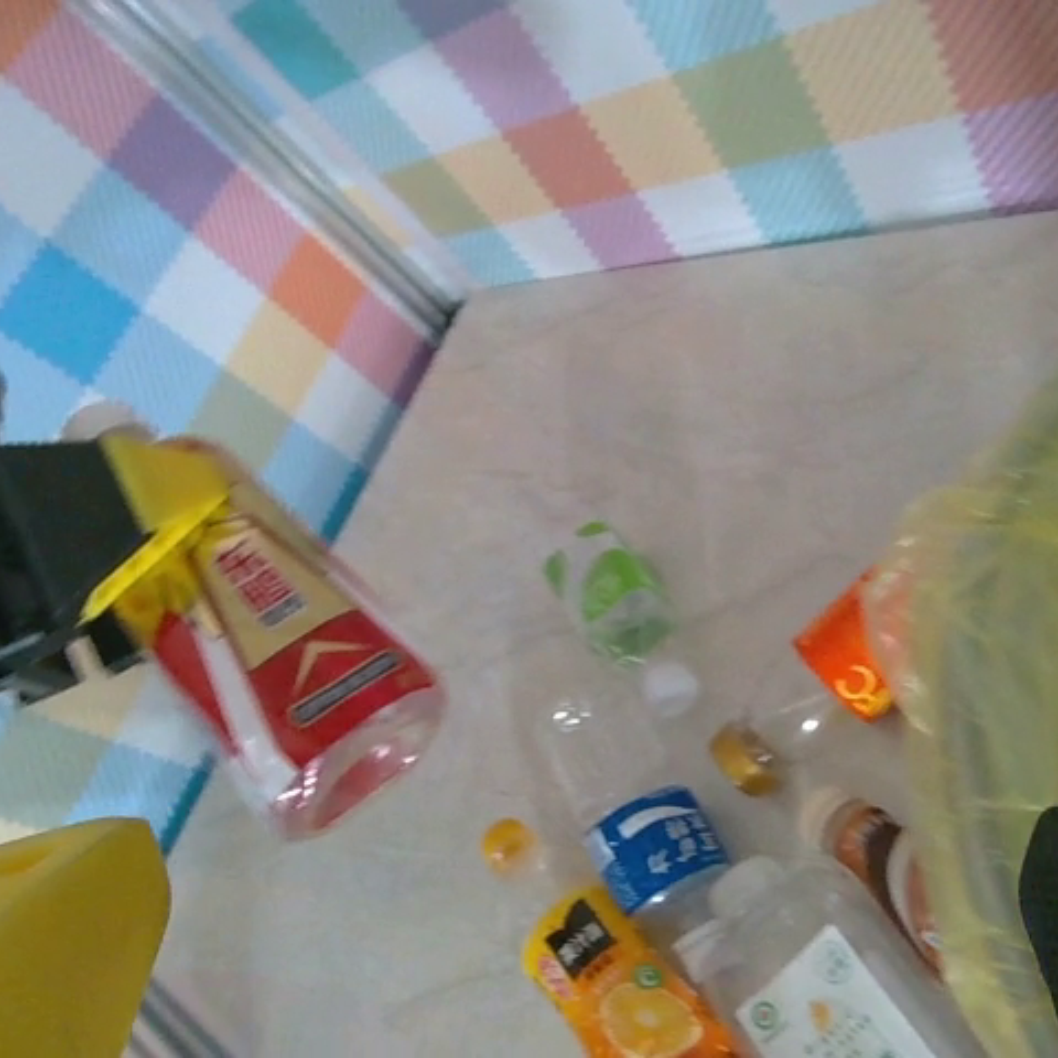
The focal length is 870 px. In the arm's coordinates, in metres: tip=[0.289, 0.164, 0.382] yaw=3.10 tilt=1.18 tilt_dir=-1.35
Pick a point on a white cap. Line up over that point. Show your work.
White cap: at (754, 876)
Spot straight below the gripper: below the picture
Error right in the picture: about -0.117 m
Error up in the picture: about 0.096 m
Picture right, in the arm's axes = (cos(yaw), sin(yaw)) = (cos(3.10), sin(3.10)) = (-0.999, 0.042)
Picture up, in the arm's axes = (-sin(yaw), cos(yaw)) = (-0.042, -0.999)
Move = error right * picture right + error up * picture up = -0.117 * (-0.999, 0.042) + 0.096 * (-0.042, -0.999) = (0.113, -0.101) m
Target = tip + move = (0.289, 0.164) + (0.113, -0.101) = (0.402, 0.063) m
Distance to move = sqrt(0.113^2 + (-0.101)^2) = 0.152 m
Lined up to begin with (within 0.02 m)? 0.152 >= 0.02, so no
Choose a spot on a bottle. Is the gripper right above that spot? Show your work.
Bottle: at (613, 986)
Spot straight below the gripper: below the picture
Error right in the picture: about -0.187 m
Error up in the picture: about 0.049 m
Picture right, in the arm's axes = (cos(yaw), sin(yaw)) = (cos(3.10), sin(3.10)) = (-0.999, 0.042)
Picture up, in the arm's axes = (-sin(yaw), cos(yaw)) = (-0.042, -0.999)
Move = error right * picture right + error up * picture up = -0.187 * (-0.999, 0.042) + 0.049 * (-0.042, -0.999) = (0.185, -0.057) m
Target = tip + move = (0.289, 0.164) + (0.185, -0.057) = (0.474, 0.107) m
Distance to move = sqrt(0.185^2 + (-0.057)^2) = 0.194 m
Lined up (within 0.02 m)? 0.194 >= 0.02, so no
